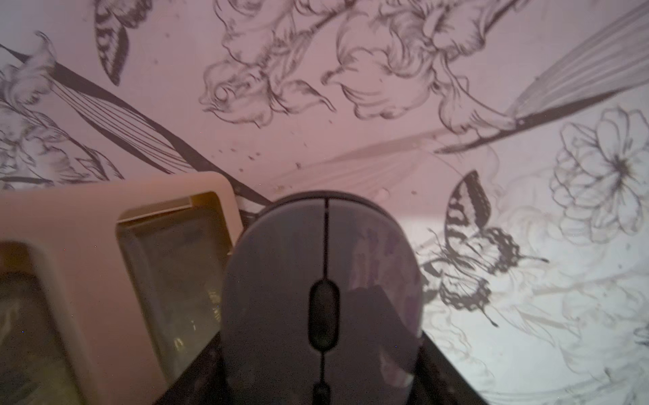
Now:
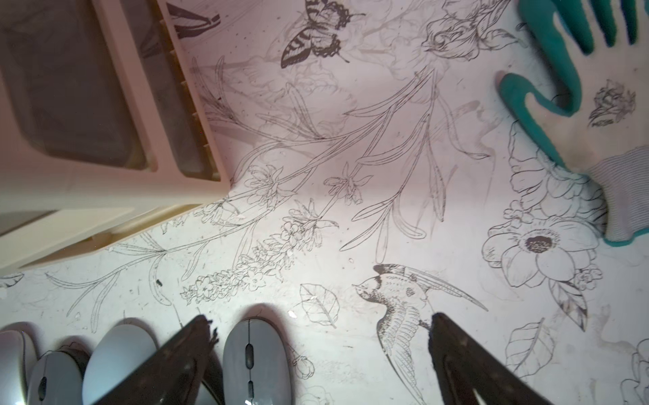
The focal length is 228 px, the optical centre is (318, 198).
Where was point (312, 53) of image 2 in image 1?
[440, 298]
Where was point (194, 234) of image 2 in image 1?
out of view
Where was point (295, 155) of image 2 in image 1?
out of view
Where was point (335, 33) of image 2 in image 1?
[485, 279]
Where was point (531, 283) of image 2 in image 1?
out of view
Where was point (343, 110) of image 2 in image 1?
hidden
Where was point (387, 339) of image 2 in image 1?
out of view
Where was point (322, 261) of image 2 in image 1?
out of view
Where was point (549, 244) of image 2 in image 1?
out of view
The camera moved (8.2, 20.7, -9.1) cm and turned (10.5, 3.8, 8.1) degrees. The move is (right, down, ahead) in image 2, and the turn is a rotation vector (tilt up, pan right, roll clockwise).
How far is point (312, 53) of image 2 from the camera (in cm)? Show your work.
In image 1: (440, 298)
Lens distortion: small, but non-square pixels can throw off triangulation
Depth by eye ≈ 22.5 cm
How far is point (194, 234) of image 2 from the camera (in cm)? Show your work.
In image 1: out of view, so can't triangulate
Depth by eye ≈ 23.1 cm
